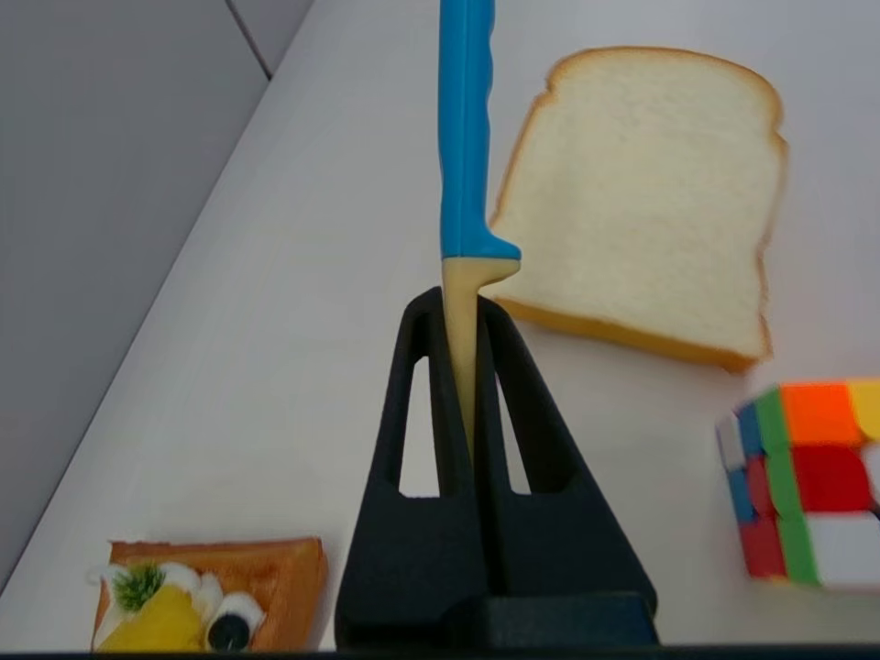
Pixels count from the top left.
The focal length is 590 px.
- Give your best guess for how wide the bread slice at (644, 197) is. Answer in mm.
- 102mm, roughly.
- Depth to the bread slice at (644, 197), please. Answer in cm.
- The bread slice at (644, 197) sits about 23.2cm away.
